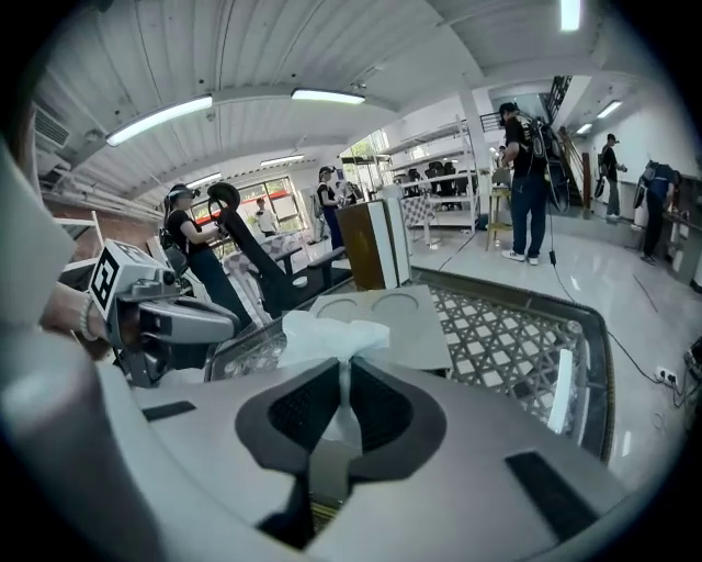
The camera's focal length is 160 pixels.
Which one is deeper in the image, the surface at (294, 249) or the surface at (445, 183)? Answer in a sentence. The farther one is the surface at (445, 183).
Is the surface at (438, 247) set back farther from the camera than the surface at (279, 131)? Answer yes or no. No.
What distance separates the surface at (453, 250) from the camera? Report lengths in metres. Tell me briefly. 2.04 m or so.
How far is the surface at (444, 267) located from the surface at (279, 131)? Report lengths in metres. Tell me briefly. Close to 4.04 m.
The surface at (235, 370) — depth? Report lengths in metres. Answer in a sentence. The surface at (235, 370) sits about 0.29 m away.
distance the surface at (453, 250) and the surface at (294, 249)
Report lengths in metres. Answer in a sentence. The distance is about 2.02 m.
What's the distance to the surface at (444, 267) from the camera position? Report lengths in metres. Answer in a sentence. It's about 1.73 m away.
